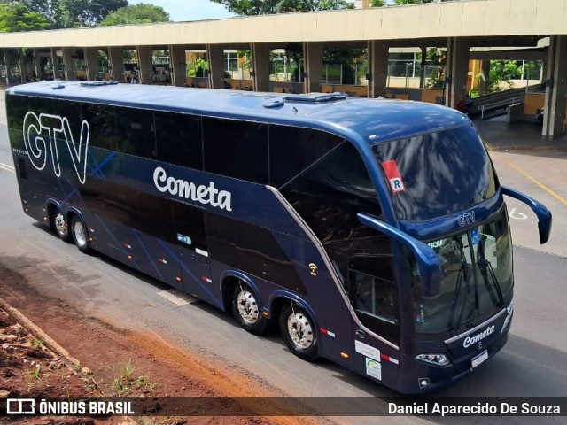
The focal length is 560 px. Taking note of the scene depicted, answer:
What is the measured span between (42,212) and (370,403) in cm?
1053

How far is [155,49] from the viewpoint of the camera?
170 feet

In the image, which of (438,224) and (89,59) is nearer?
(438,224)

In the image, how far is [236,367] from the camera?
8211 mm

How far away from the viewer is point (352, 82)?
1646 inches

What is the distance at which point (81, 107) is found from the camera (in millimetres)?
11930

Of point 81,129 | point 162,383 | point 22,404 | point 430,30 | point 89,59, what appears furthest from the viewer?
point 89,59

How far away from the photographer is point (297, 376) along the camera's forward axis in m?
7.92

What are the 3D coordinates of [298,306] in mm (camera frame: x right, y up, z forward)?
(214, -1379, 8156)

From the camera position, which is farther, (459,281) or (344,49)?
(344,49)

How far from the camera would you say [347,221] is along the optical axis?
6.89 meters

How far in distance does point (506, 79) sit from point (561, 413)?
45.0 meters

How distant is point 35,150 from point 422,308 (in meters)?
11.0

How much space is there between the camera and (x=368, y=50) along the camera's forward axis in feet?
109

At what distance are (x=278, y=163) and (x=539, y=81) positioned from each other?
1509 inches

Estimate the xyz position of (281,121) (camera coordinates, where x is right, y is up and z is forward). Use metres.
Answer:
(-0.03, 1.27, 7.78)

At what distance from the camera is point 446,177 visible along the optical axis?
22.3 feet

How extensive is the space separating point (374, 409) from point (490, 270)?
231 centimetres

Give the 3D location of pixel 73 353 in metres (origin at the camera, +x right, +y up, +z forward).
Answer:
(-3.16, -2.13, 8.43)

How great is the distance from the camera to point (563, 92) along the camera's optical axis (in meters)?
26.8

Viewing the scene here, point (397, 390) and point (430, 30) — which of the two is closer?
point (397, 390)

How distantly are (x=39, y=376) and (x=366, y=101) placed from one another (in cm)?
593

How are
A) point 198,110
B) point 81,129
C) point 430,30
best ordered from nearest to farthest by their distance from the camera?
point 198,110, point 81,129, point 430,30
